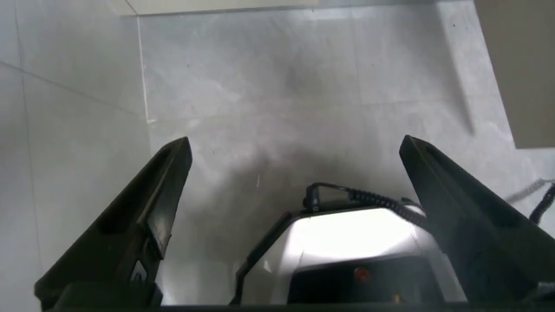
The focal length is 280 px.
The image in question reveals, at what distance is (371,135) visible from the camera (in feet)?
2.42

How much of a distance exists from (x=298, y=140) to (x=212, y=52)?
11.70 inches

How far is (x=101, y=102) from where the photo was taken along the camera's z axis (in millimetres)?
480

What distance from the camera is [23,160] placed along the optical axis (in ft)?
1.06

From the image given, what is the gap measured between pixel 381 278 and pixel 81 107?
560 millimetres

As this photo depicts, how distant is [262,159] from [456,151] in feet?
1.75

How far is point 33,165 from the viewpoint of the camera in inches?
13.28

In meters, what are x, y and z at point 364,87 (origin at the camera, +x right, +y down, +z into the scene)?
(0.226, -0.183, 0.727)

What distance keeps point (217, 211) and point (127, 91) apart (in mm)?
332

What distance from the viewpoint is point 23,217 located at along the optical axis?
0.32 meters

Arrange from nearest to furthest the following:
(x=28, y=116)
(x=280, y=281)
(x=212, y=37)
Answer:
(x=28, y=116)
(x=280, y=281)
(x=212, y=37)

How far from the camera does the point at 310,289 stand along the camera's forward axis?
1.589 ft

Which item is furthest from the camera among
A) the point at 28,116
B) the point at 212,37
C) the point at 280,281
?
the point at 212,37

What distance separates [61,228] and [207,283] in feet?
1.39

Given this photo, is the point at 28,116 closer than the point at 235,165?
Yes

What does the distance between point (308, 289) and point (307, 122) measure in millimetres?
392

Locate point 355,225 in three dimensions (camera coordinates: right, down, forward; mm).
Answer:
(135, 115, 487)

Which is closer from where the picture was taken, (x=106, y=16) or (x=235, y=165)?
(x=106, y=16)

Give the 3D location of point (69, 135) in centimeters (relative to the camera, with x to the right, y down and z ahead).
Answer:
(-29.5, -3.3, 40.1)

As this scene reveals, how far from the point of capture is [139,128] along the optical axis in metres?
0.62

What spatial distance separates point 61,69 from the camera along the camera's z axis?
0.39 m

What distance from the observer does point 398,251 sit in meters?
0.50
